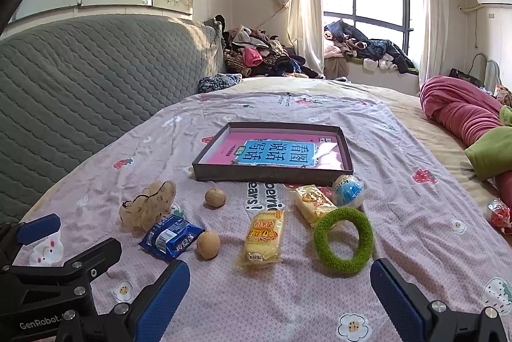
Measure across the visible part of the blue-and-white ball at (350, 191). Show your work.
Actual size ≈ 4.4 cm
Opposite edges: (332, 190), (363, 192)
Size in pixels = sqrt((363 - 332)^2 + (192 - 190)^2) = 31 px
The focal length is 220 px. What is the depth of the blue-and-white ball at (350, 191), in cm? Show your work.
Depth = focal length * actual size / size in pixels = 220 * 4.4 / 31 = 31.2 cm
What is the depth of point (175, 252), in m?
0.242
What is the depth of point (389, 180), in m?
0.380
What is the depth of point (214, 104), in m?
0.792
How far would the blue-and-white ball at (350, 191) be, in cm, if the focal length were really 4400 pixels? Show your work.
Depth = focal length * actual size / size in pixels = 4400 * 4.4 / 31 = 624.5 cm
